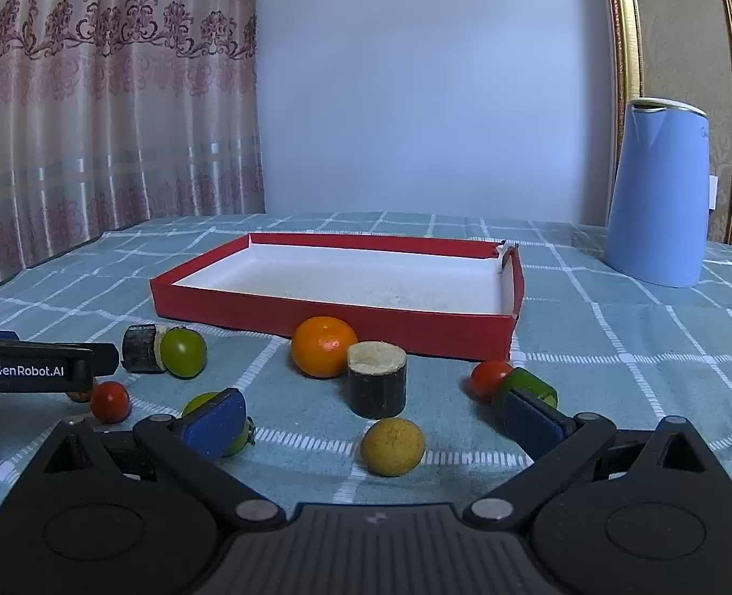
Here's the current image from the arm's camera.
1. Has the red tray at (x=371, y=283) got more than 39 inches of space between it and the camera? True or false?
False
2. Has the surface at (x=322, y=443) got more than 4 inches of space between it and the camera? True or false?
True
3. Has the yellow-brown fruit at (x=392, y=446) got more than 3 inches of space between it and the camera? True or false?
True
4. Has the blue jug at (x=659, y=199) got more than 9 inches of space between it and the camera? True or false?
True
5. Has the red tomato at (x=490, y=379) got more than 4 inches of space between it and the camera? True or false?
True
6. Has the surface at (x=112, y=118) got more than 20 inches of space between it and the camera? True or false?
True
7. The blue jug at (x=659, y=199) to the red tomato at (x=490, y=379), how far? [inches]
14.0 inches
